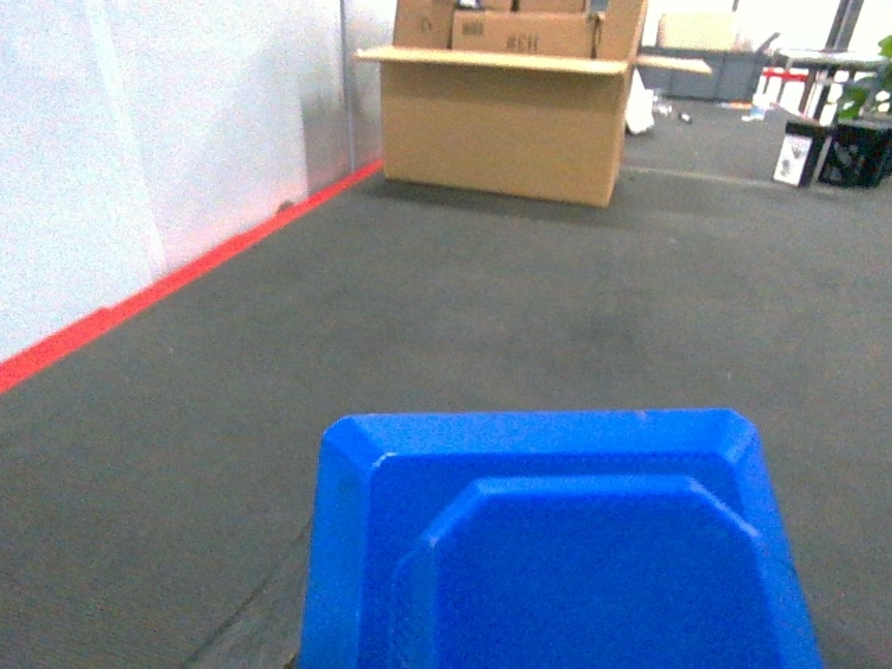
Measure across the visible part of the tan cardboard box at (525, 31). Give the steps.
Real size ~ 25.3 cm
Endpoints: (453, 27), (594, 36)
Size in pixels = sqrt((594 - 453)**2 + (36 - 27)**2) = 141 px
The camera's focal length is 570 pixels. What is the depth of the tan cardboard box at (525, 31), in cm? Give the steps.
Distance from the camera = focal length * real size / size in pixels = 570 * 25.3 / 141 = 102.3 cm
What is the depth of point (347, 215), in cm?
97.3
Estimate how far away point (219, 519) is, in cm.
39.6
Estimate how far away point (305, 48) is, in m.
0.97
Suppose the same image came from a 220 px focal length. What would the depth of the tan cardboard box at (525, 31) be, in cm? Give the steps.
Distance from the camera = focal length * real size / size in pixels = 220 * 25.3 / 141 = 39.5 cm
